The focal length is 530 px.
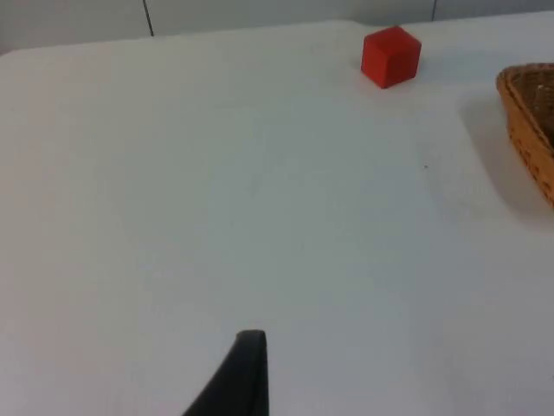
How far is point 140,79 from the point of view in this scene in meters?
0.67

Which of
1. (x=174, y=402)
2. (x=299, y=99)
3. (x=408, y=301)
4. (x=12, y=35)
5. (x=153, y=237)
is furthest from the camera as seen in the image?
(x=12, y=35)

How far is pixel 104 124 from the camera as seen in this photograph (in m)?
0.62

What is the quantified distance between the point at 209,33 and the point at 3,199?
359mm

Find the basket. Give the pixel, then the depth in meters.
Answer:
[530,122], 0.504 meters

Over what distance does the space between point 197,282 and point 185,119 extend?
0.763ft

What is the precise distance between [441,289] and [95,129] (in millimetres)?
416

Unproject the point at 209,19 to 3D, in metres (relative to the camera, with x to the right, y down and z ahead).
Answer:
(-0.098, -0.271, 0.732)

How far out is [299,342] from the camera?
428 millimetres

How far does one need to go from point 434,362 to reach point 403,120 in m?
0.30

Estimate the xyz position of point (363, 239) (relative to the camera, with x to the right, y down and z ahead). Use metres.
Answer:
(0.077, 0.021, 0.495)

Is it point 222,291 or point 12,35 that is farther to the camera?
point 12,35

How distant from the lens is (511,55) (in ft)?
2.24

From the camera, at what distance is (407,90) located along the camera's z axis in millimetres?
643

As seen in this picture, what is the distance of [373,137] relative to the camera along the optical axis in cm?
58.9

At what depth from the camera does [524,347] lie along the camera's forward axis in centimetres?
42.0

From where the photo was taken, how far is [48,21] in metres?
0.71

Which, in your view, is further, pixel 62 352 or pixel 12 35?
pixel 12 35
